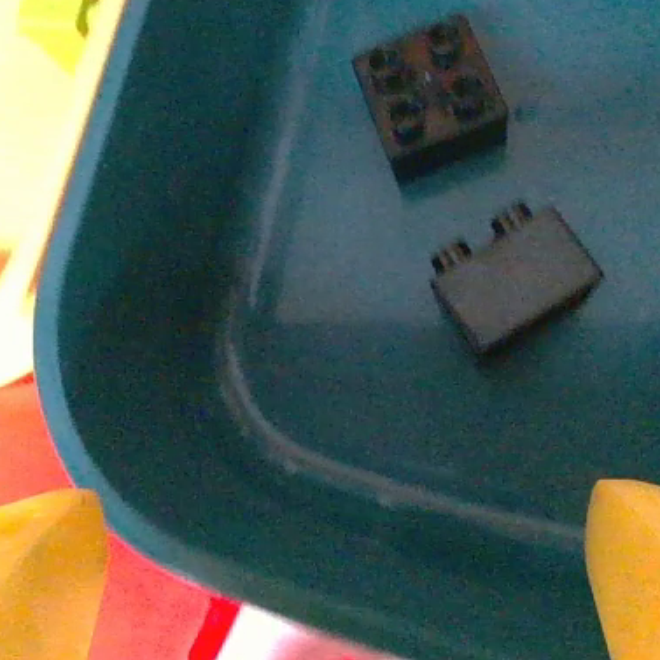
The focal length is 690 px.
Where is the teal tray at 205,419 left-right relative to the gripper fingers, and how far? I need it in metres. 0.032 left
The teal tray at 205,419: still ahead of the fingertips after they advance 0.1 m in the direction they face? no
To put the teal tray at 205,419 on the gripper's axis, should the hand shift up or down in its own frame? down
